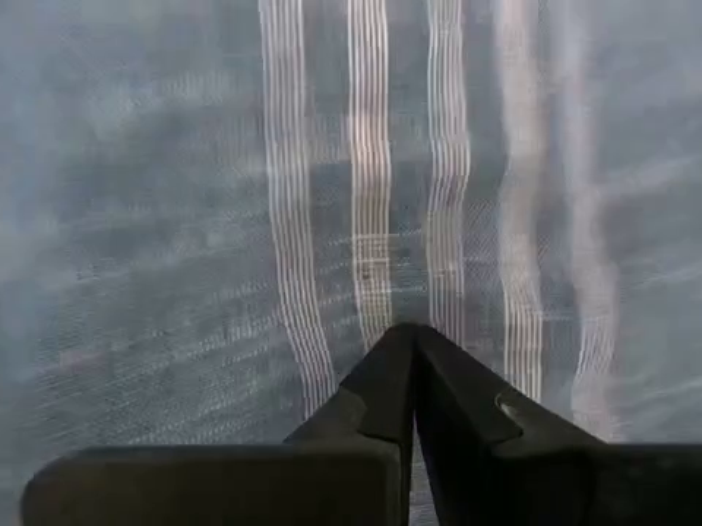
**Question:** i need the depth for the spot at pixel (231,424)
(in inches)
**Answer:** 4.3 in.

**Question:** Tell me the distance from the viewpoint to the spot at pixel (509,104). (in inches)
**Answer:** 4.2 in.

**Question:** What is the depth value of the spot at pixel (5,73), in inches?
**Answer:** 4.1 in.

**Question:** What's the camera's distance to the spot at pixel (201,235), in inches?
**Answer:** 4.4 in.

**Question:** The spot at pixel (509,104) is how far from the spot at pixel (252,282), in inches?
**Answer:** 2.8 in.

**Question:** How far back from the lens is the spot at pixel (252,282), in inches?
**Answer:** 4.3 in.

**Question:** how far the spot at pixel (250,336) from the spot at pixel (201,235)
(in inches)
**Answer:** 1.0 in.

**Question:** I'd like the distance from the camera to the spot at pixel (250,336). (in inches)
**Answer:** 4.3 in.

